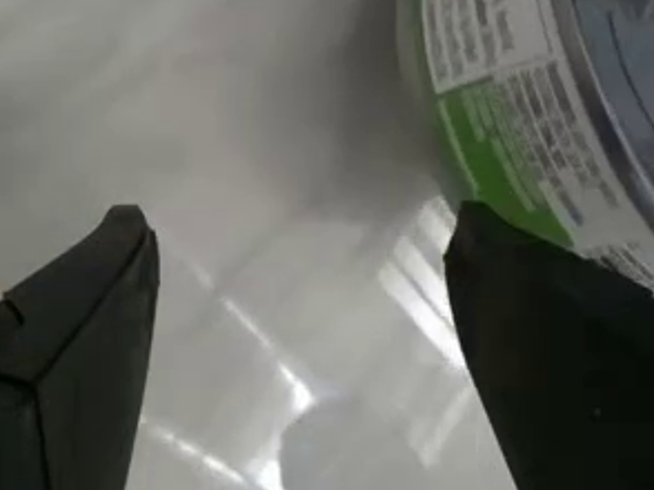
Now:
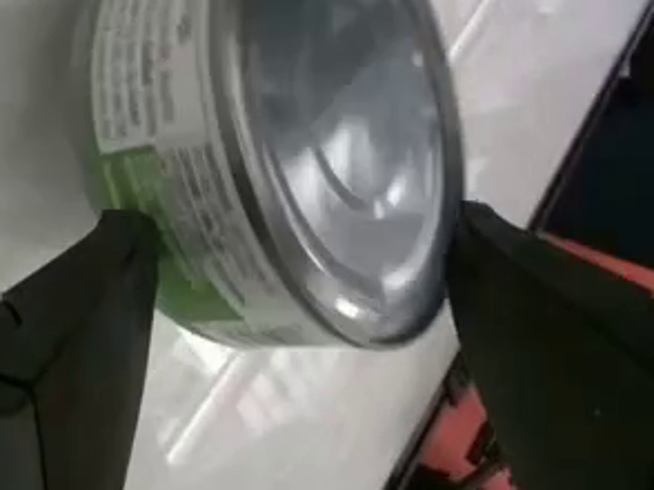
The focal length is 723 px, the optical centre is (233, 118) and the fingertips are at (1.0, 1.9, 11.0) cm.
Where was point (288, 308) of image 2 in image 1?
[629, 223]
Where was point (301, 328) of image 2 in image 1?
[639, 249]
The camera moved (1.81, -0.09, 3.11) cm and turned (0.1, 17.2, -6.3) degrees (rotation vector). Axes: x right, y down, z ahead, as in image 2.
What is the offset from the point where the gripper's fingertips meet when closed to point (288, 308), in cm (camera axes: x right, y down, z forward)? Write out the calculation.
Match in image 1: (629, 223)
Lens distortion: small
Without the rotation = (629, 223) rotated by (-0.1, -17.2, 6.3) degrees = (369, 241)
Shift in x = 369 − 288 = 81 px
Pixels from centre = 369 − 233 = 136 px
Depth = (focal length × move right − pixels from centre × move ahead) / shift = (723 × 1.81 − 136 × 3.11) / 81 = (1308.63 − 422.96) / 81 = 885.67 / 81 = 10.9 cm
Right of the camera = (x − centre x) × depth / focal length = (288 − 233) × 10.9 / 723 = 0.8 cm
Down from the camera = (y − centre y) × depth / focal length = (308 − 118) × 10.9 / 723 = 2.9 cm
Offset = (right, down, depth) − fingertips = (0.8, 2.9, 10.9) − (1.0, 1.9, 11.0) = (-0.2, 1.0, -0.1) cm
Would the fingertips close on that exact spot? yes
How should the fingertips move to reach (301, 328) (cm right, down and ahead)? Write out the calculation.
Match in image 1: (639, 249)
Lens distortion: small
Without the rotation = (639, 249) rotated by (-0.1, -17.2, 6.3) degrees = (374, 264)
Shift in x = 374 − 301 = 73 px
Pixels from centre = 374 − 233 = 141 px
Depth = (focal length × move right − pixels from centre × move ahead) / shift = (723 × 1.81 − 141 × 3.11) / 73 = (1308.63 − 438.51) / 73 = 870.12 / 73 = 11.9 cm
Right of the camera = (x − centre x) × depth / focal length = (301 − 233) × 11.9 / 723 = 1.1 cm
Down from the camera = (y − centre y) × depth / focal length = (328 − 118) × 11.9 / 723 = 3.5 cm
Offset = (right, down, depth) − fingertips = (1.1, 3.5, 11.9) − (1.0, 1.9, 11.0) = (0.1, 1.6, 0.9) cm
Would the fingertips close on that exact spot? maybe
